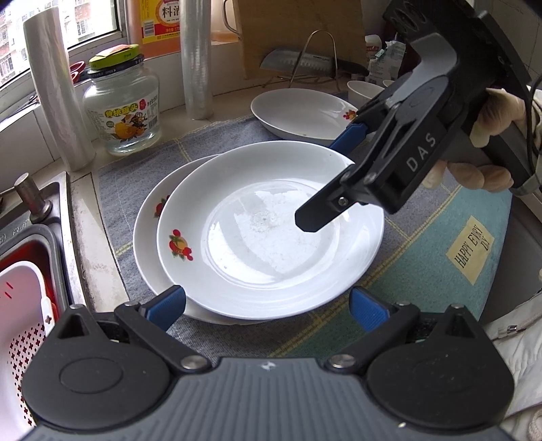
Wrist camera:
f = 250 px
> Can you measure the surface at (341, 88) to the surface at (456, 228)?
0.440m
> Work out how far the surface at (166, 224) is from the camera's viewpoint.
0.175m
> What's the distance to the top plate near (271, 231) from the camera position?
0.190m
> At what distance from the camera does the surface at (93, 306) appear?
0.180m
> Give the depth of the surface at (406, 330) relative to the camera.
0.077m
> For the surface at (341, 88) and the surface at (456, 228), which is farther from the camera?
the surface at (341, 88)
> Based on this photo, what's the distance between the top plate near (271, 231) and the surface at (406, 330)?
0.128m
